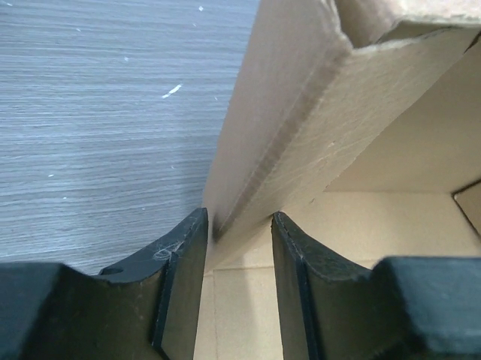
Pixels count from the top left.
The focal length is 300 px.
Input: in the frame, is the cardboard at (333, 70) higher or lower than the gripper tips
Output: higher
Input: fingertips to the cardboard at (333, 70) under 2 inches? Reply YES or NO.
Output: NO
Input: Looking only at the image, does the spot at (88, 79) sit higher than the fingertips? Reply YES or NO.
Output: YES
